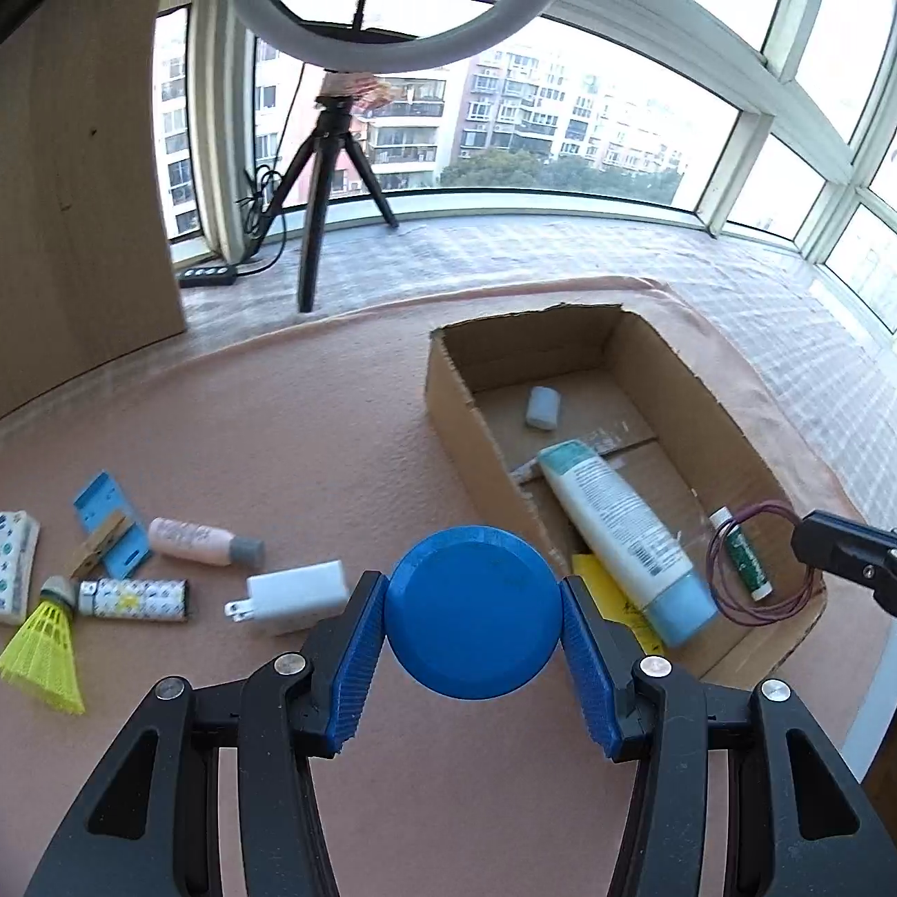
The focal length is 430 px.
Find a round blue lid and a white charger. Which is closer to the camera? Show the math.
Round blue lid: pixel (472, 611), depth ≈ 10.6 cm
White charger: pixel (284, 599), depth ≈ 17.1 cm
Compare the depths: 10.6 < 17.1
Answer: round blue lid
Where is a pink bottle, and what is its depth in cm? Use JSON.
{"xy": [200, 543], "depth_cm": 19.1}
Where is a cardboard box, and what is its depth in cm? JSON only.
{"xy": [633, 400], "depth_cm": 31.9}
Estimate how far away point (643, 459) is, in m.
0.294
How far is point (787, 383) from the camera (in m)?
0.427
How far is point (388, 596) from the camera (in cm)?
11.1
